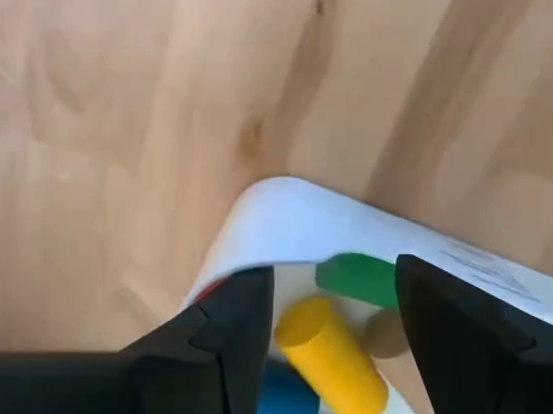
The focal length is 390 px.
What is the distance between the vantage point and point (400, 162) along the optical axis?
0.163 m

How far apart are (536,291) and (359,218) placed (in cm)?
8.2

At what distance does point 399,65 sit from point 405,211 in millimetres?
62

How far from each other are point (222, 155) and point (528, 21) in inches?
4.99

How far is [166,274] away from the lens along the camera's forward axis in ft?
0.613

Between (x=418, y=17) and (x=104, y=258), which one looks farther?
(x=104, y=258)

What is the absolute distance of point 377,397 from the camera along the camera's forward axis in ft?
0.604

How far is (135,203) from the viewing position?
0.172 metres

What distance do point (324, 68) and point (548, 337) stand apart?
0.385 ft

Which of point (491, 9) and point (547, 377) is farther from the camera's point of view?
point (491, 9)

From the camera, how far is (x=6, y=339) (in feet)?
0.669

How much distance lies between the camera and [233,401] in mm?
69

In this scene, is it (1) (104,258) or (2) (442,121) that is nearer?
(2) (442,121)

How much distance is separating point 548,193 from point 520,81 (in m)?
0.054

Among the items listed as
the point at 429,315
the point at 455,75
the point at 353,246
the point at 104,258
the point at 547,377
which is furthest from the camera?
the point at 104,258

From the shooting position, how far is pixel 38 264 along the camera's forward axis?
0.608ft

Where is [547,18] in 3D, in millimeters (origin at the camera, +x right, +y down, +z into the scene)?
(101, -70, 140)

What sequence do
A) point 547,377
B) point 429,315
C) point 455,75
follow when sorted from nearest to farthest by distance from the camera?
1. point 547,377
2. point 429,315
3. point 455,75

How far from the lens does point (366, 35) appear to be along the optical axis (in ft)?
0.470

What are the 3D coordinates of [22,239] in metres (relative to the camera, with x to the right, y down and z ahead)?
(-0.113, 0.014, 0.179)

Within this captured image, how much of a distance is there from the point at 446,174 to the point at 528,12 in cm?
6.6

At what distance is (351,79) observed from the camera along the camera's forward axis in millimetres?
150

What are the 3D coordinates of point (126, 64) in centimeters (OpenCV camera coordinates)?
(-5.5, -5.3, 14.8)
